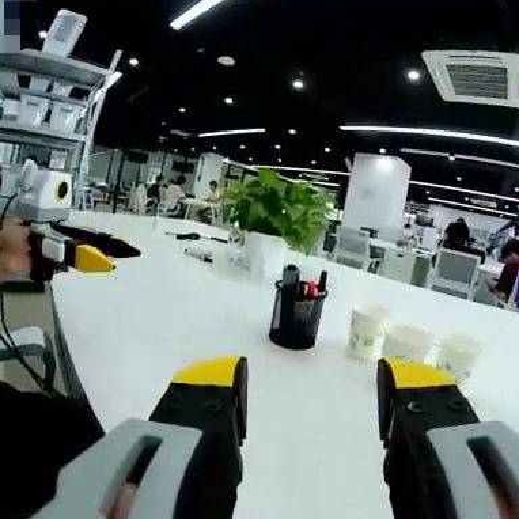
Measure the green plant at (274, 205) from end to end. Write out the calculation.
Physical size ≈ 33.5 cm
Edges: (226, 189), (324, 223)
Size in the image = √((324 - 226)² + (223 - 189)²) = 104 px
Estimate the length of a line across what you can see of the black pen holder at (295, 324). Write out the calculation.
Physical size ≈ 7.3 cm
Edges: (274, 313), (318, 322)
Size in the image = √((318 - 274)² + (322 - 313)²) = 45 px
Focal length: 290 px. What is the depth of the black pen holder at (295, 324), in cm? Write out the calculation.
Distance from the camera = focal length · physical size / size in the image = 290 · 7.3 / 45 = 47.0 cm
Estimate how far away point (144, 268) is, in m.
0.675
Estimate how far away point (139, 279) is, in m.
0.583
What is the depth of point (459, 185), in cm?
477.7
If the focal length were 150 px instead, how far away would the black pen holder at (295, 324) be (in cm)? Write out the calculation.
Distance from the camera = focal length · physical size / size in the image = 150 · 7.3 / 45 = 24.3 cm
